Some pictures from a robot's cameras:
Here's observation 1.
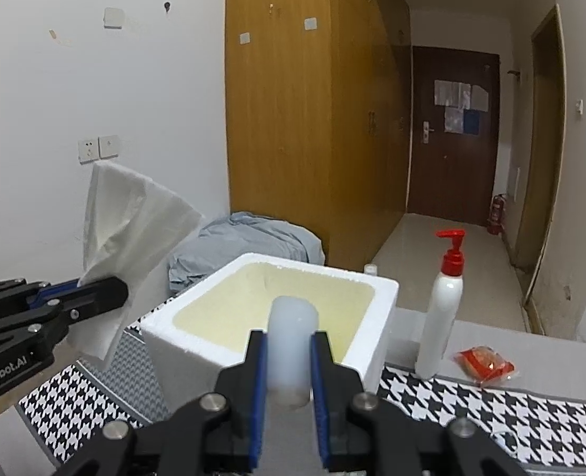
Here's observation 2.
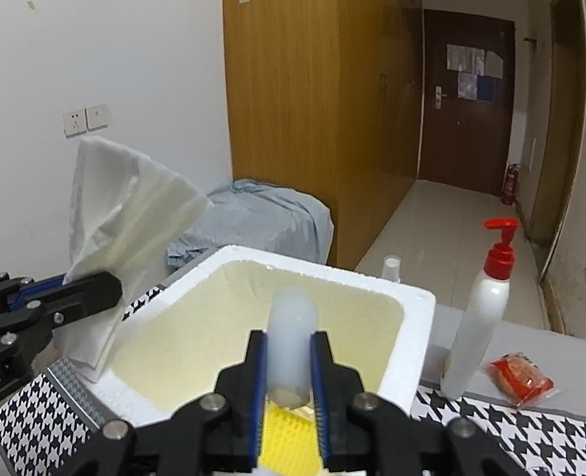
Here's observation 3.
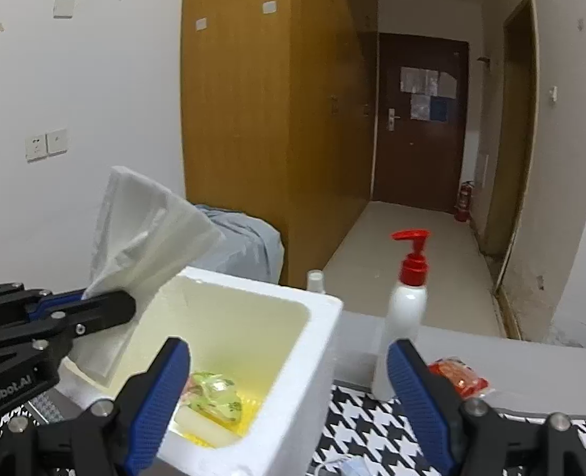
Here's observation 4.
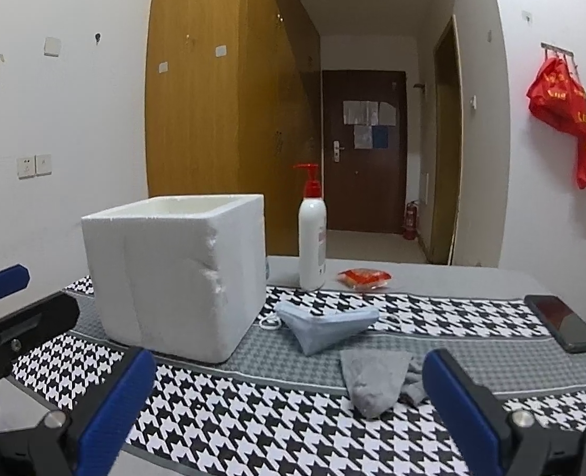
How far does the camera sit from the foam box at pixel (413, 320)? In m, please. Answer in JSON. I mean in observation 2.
{"result_m": 0.186}
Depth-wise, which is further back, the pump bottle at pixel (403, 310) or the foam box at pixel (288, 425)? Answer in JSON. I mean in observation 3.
{"result": "pump bottle"}
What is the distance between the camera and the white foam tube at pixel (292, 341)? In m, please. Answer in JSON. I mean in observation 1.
{"result_m": 0.122}
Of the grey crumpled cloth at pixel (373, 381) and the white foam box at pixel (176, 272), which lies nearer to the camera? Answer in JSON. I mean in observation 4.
{"result": "grey crumpled cloth"}
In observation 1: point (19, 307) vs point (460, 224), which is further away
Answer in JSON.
{"result": "point (460, 224)"}
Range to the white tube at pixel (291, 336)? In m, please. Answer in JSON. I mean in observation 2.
{"result_m": 0.120}
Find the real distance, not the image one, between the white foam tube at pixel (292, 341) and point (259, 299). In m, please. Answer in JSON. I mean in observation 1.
{"result_m": 0.248}
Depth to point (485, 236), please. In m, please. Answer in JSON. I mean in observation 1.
{"result_m": 3.034}
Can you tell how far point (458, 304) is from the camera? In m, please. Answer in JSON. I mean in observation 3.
{"result_m": 1.808}
